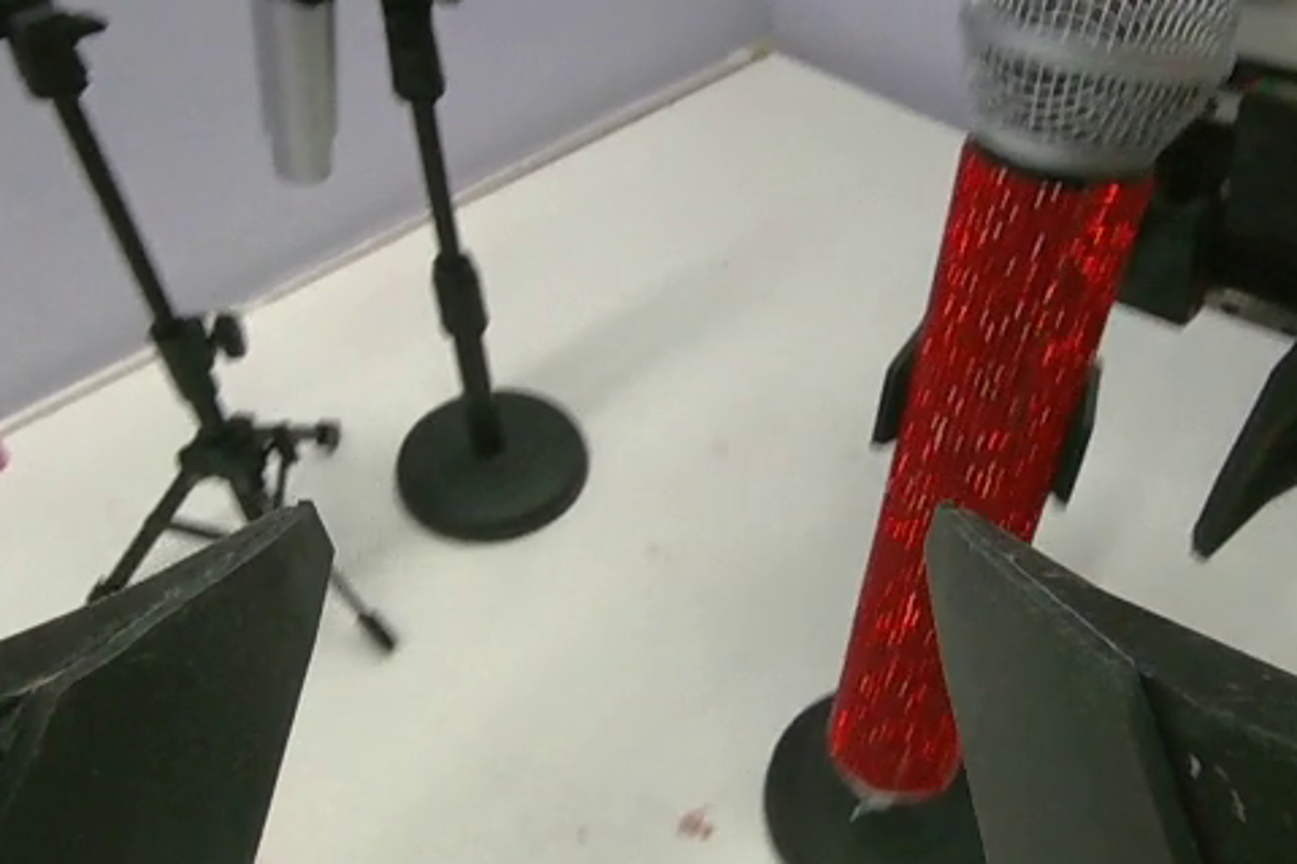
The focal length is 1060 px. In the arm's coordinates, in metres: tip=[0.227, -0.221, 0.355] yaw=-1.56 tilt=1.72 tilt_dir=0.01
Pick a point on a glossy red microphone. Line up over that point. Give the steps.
Glossy red microphone: pixel (1106, 12)
Where the gripper would land: below the image
Gap right in the image ≈ 0.084 m
Gap up in the image ≈ 0.085 m
Image right, in the arm's axes = (cos(yaw), sin(yaw)) = (cos(-1.56), sin(-1.56)) = (0.011, -1.000)
Image up, in the arm's axes = (-sin(yaw), cos(yaw)) = (1.000, 0.011)
Move = gap right × image right + gap up × image up = 0.084 × (0.011, -1.000) + 0.085 × (1.000, 0.011) = (0.086, -0.083) m
Target = tip + move = (0.227, -0.221) + (0.086, -0.083) = (0.313, -0.304) m
Distance to move = √(0.086² + (-0.083)²) = 0.120 m
Lined up before the move (within 0.02 m)? 0.120 ≥ 0.02, so no
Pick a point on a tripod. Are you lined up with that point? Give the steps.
Tripod: pixel (239, 450)
Where the gripper would land: below the image
Gap right in the image ≈ -0.205 m
Gap up in the image ≈ 0.262 m
Image right, in the arm's axes = (cos(yaw), sin(yaw)) = (cos(-1.56), sin(-1.56)) = (0.011, -1.000)
Image up, in the arm's axes = (-sin(yaw), cos(yaw)) = (1.000, 0.011)
Move = gap right × image right + gap up × image up = -0.205 × (0.011, -1.000) + 0.262 × (1.000, 0.011) = (0.260, 0.208) m
Target = tip + move = (0.227, -0.221) + (0.260, 0.208) = (0.487, -0.013) m
Distance to move = √(0.260² + 0.208²) = 0.333 m
Lined up (within 0.02 m)? 0.333 ≥ 0.02, so no
